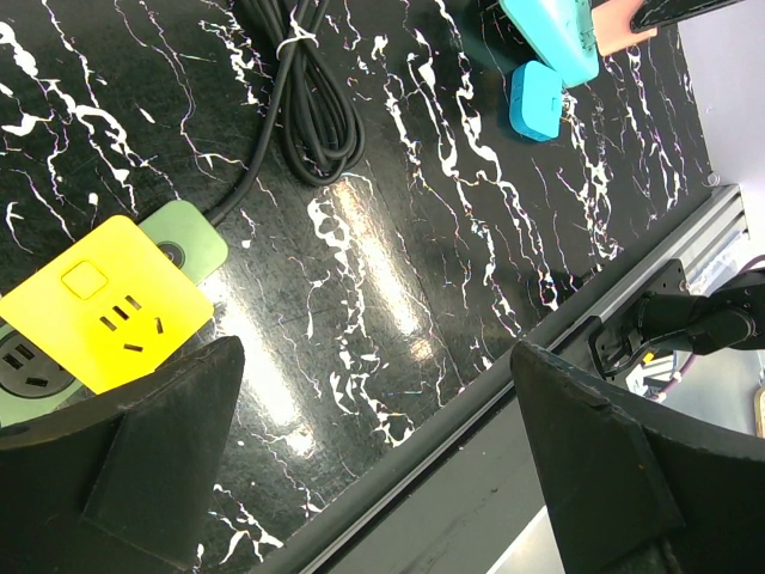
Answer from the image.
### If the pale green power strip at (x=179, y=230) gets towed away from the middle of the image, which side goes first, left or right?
left

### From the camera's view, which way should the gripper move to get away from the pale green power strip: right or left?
right

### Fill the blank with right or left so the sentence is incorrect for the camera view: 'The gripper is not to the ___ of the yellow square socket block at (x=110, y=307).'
right

